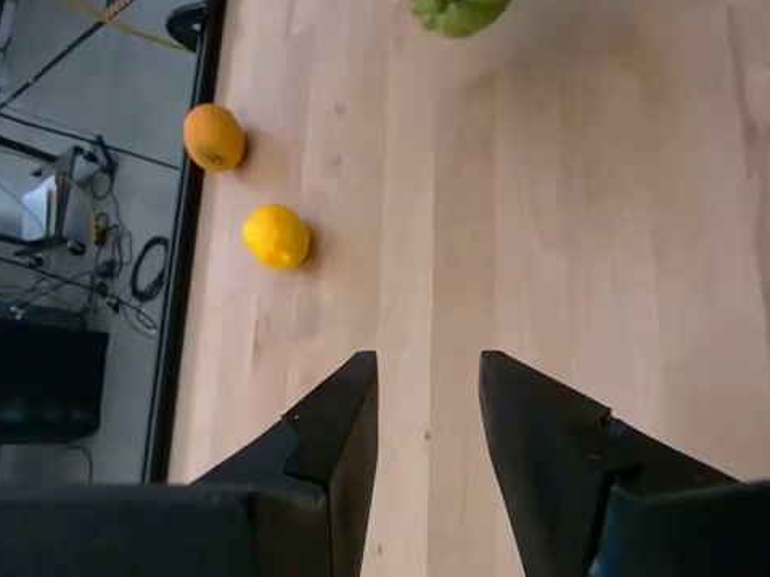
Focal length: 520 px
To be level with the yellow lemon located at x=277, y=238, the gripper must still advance 312 mm.
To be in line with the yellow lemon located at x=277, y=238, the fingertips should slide 94 mm to the left.
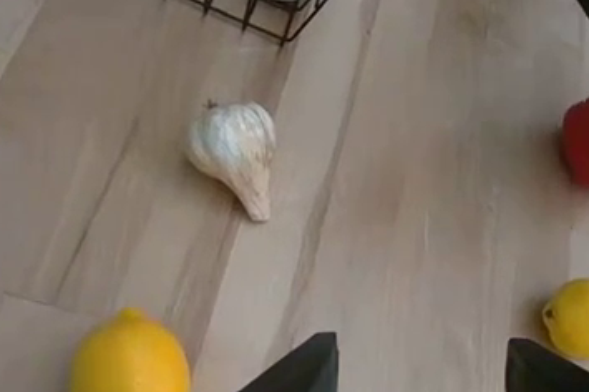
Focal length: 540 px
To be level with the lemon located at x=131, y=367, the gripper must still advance 96 mm.
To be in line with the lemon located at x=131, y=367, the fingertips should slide 112 mm to the left.
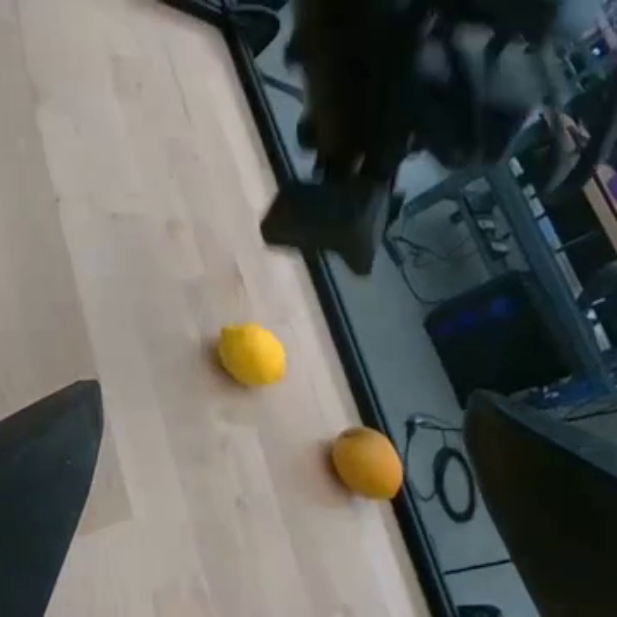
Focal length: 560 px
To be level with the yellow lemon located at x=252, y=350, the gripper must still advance 338 mm.
